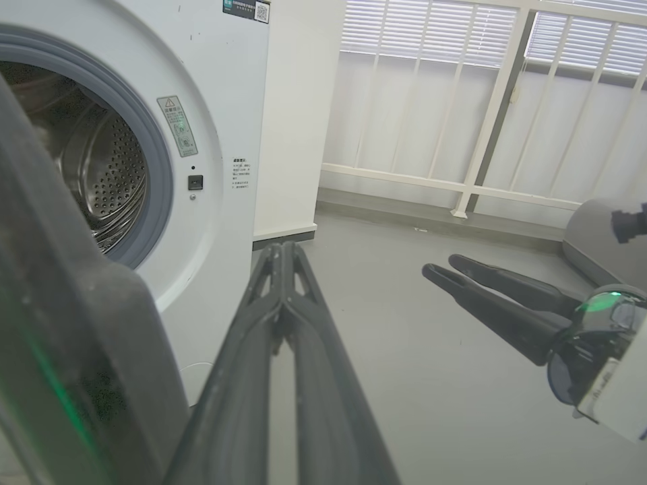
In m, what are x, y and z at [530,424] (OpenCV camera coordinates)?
(0.462, 0.407, 0.779)

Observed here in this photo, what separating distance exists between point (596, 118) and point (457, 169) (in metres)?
0.600

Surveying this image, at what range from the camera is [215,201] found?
0.498 m

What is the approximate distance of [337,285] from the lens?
1.162m

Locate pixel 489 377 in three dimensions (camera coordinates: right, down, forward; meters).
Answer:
(0.421, 0.345, 0.889)

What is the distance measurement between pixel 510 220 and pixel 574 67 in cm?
74.8

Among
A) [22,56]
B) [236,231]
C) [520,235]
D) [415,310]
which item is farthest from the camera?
[520,235]

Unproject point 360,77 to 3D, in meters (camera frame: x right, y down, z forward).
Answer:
(0.173, -0.795, 1.587)

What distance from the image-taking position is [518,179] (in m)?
1.719

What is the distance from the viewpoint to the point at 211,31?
38.3 cm

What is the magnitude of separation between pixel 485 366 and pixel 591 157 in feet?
4.191

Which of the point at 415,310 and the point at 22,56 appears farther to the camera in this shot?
the point at 415,310

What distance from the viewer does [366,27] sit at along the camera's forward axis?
57.73 inches

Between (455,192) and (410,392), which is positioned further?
(455,192)

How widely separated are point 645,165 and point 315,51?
1.584m

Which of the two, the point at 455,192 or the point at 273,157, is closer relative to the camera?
the point at 273,157

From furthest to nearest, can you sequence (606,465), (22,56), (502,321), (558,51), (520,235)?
1. (520,235)
2. (558,51)
3. (606,465)
4. (22,56)
5. (502,321)

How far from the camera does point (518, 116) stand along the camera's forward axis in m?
1.565

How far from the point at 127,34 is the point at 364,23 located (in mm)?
1399

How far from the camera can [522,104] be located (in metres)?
1.535

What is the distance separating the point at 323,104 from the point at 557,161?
1188mm

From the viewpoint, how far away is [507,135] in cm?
161.5

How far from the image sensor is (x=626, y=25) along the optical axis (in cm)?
130.5
